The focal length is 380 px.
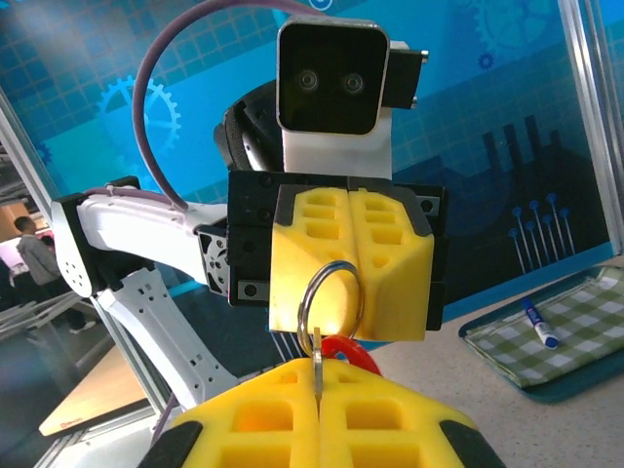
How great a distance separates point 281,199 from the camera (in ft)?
0.440

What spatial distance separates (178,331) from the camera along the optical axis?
46.1 centimetres

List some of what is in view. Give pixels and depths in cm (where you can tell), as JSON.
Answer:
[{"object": "thin metal strip", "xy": [317, 375], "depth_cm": 7.7}, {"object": "silver wire ring", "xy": [302, 306]}, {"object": "red keyring", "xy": [348, 352]}]

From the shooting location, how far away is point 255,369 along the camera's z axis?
0.822 metres

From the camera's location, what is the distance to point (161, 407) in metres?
0.796

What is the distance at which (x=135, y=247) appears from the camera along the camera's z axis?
1.233 feet

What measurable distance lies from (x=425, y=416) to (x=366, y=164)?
125mm

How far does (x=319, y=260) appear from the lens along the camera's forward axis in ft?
0.332

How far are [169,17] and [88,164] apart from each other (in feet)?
1.003

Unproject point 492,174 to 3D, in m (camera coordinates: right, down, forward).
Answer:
(0.353, -0.126, 0.748)

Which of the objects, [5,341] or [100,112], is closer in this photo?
[100,112]

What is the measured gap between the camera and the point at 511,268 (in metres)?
0.794

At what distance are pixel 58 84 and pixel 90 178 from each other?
0.173 meters

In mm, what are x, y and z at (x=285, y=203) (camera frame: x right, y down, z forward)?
(-10, -12, 131)

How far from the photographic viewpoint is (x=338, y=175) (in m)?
0.173

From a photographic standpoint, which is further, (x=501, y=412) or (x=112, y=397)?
(x=112, y=397)

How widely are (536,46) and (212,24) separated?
59.3 centimetres

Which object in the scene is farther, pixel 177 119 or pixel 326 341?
pixel 177 119
